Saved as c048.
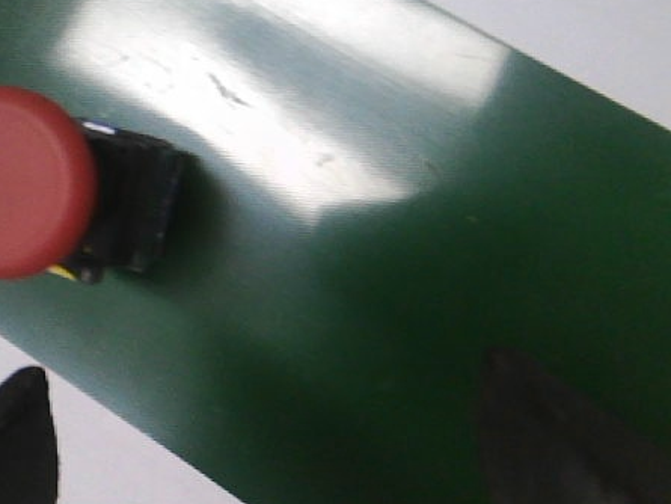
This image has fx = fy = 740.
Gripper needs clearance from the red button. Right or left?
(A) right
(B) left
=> A
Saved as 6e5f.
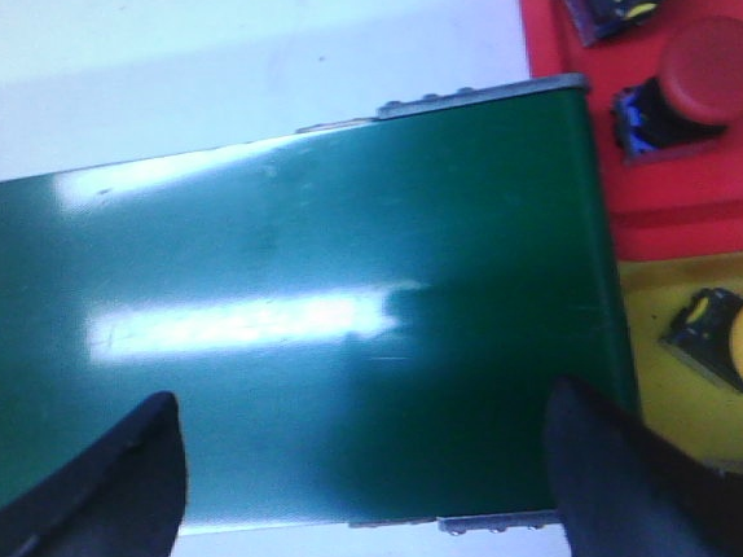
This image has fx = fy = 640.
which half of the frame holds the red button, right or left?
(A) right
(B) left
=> A
